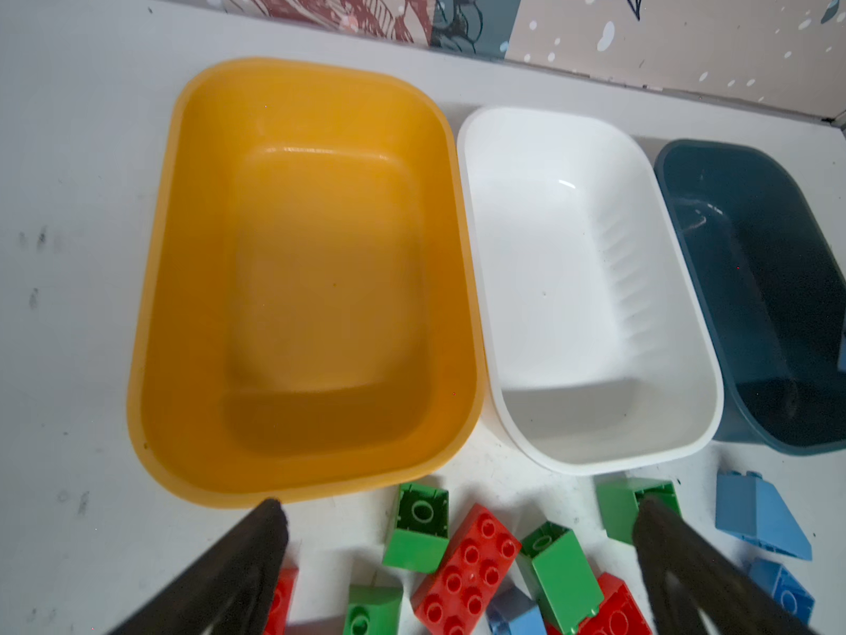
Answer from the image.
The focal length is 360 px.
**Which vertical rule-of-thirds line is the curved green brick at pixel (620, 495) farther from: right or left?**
Left.

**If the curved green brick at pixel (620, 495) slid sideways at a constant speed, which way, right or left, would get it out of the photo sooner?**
Right.

